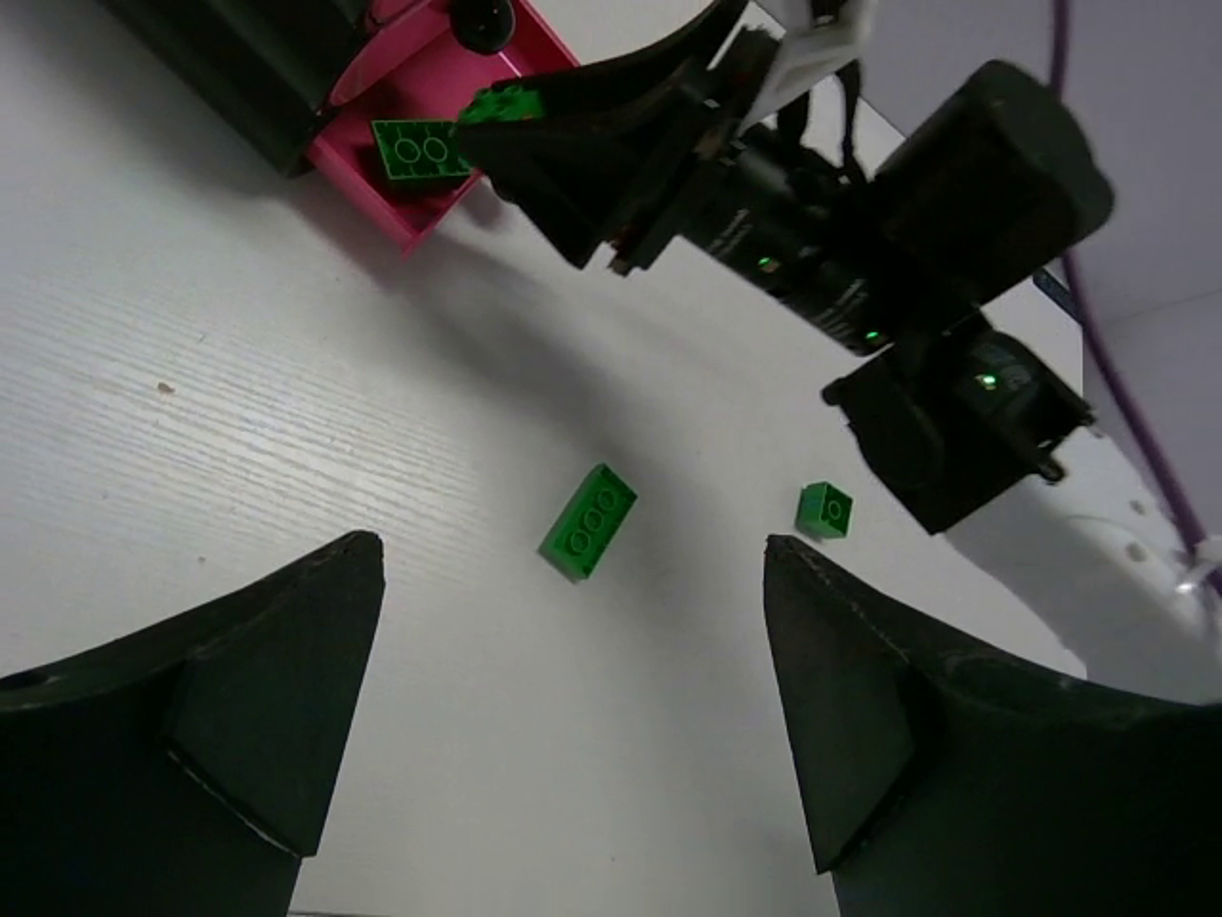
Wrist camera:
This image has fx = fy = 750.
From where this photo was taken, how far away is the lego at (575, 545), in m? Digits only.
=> 0.436
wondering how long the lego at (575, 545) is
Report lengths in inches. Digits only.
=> 2.7
